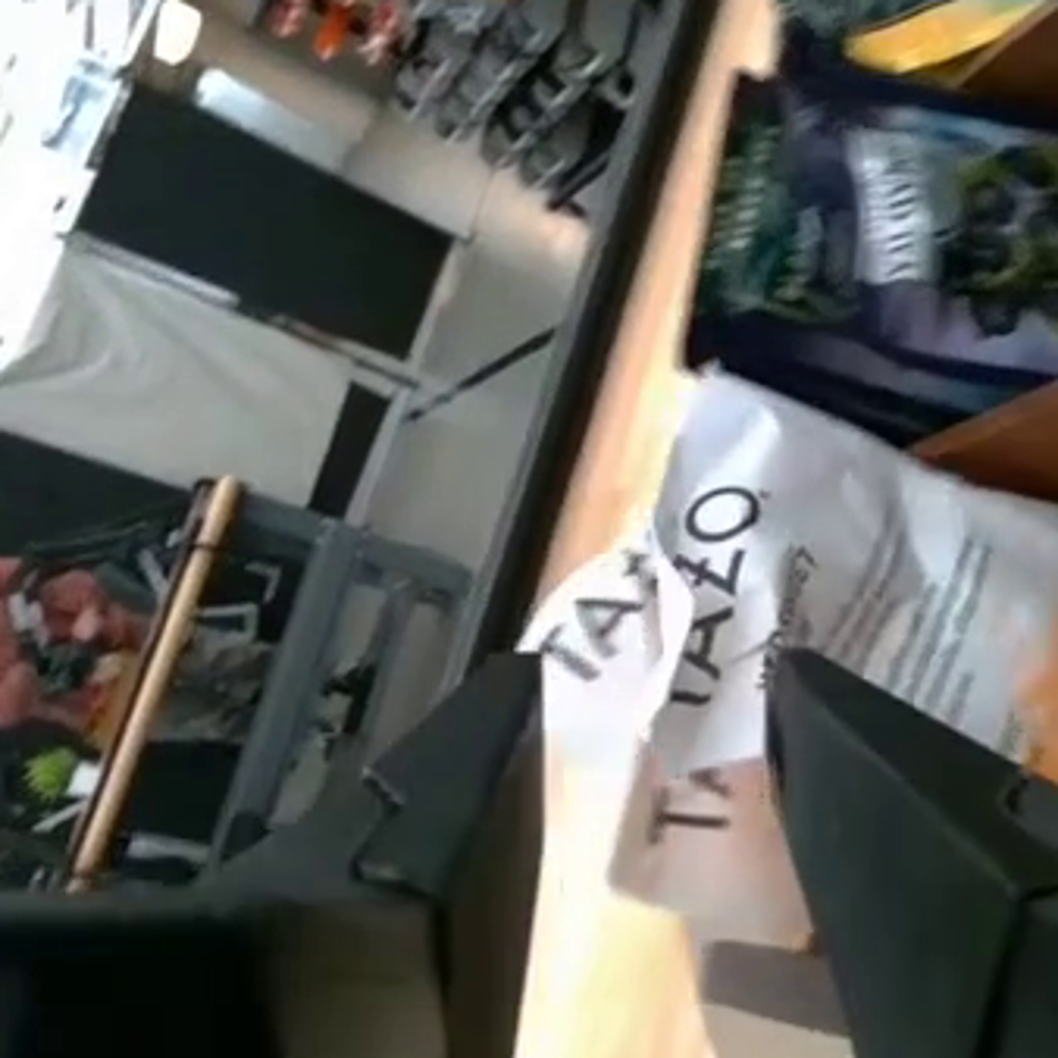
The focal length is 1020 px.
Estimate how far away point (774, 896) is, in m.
0.127
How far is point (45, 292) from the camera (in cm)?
416.7
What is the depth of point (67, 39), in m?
4.233
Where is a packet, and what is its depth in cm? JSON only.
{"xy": [915, 10], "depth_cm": 18.0}
